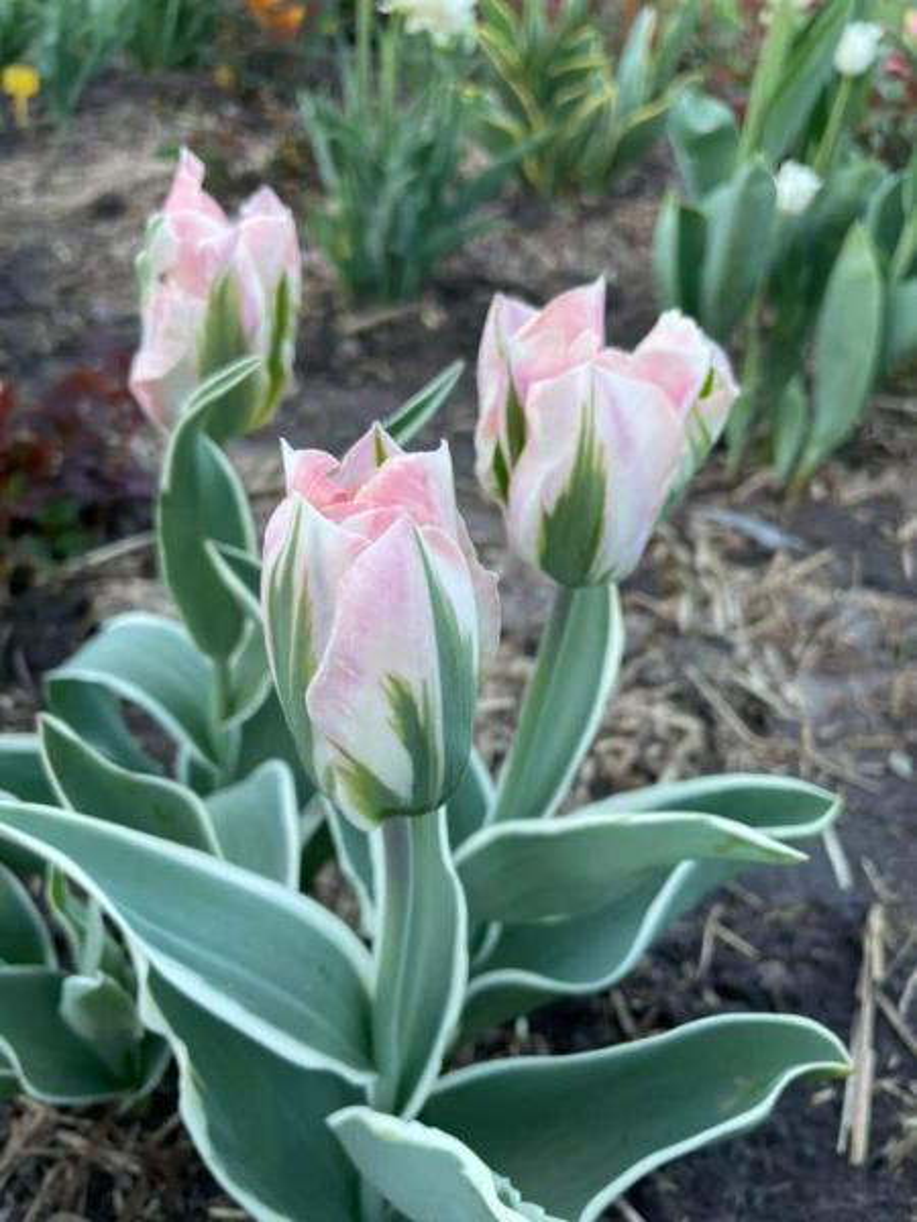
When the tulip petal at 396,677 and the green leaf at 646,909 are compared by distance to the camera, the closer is the tulip petal.
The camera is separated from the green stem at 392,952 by 17.0 inches.
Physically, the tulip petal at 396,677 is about 1.8 inches in length.
